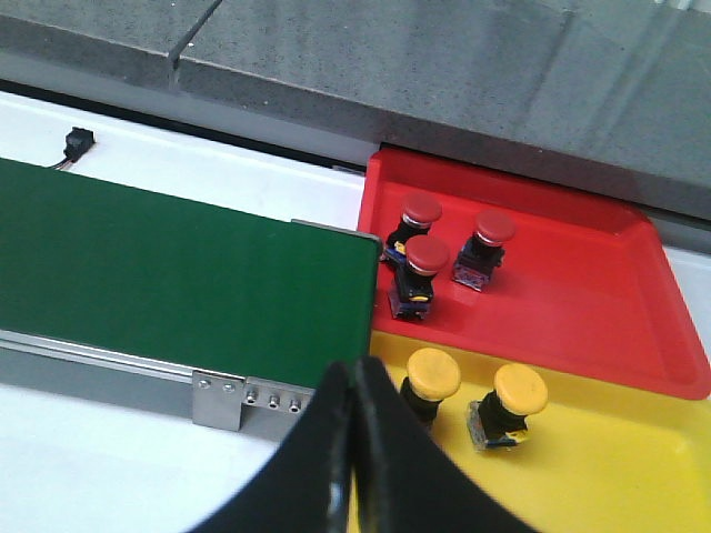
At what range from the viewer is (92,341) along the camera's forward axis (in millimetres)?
345

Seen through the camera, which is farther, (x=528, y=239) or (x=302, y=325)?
(x=528, y=239)

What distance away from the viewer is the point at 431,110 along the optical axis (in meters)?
0.573

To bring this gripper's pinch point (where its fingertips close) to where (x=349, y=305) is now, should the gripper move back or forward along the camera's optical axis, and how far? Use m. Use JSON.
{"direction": "forward", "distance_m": 0.288}

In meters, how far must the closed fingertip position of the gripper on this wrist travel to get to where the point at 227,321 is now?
0.273

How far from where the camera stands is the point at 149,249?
404mm

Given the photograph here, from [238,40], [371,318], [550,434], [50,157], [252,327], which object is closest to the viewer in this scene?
[252,327]

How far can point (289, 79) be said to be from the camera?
55.7 cm

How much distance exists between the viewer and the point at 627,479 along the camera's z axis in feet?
1.394

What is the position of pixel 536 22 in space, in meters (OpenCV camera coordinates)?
(0.270, -0.339, 0.811)

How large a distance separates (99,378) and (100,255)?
9.1 centimetres

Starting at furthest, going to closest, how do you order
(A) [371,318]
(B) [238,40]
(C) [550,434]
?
1. (B) [238,40]
2. (C) [550,434]
3. (A) [371,318]

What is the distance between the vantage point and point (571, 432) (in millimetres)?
446

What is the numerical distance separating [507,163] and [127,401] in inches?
16.87

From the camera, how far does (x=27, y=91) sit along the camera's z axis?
1.992 ft

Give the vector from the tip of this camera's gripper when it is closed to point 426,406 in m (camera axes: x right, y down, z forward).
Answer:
(0.048, 0.074, 0.263)

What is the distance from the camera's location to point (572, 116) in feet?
2.047

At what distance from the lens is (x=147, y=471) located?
0.366m

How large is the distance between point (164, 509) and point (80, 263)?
17.4 centimetres

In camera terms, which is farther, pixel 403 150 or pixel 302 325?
pixel 403 150

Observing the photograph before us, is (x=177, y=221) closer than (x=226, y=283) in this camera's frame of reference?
No

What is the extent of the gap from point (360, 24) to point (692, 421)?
55.3cm

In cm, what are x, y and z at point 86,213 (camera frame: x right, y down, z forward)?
(-20.1, -3.0, 41.6)

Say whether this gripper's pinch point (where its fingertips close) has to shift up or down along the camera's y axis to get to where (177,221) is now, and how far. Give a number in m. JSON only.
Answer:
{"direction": "up", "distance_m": 0.057}

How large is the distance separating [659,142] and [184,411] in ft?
1.862

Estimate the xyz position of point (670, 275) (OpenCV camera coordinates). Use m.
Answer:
(0.320, 0.022, 0.555)

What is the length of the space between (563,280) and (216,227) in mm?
358
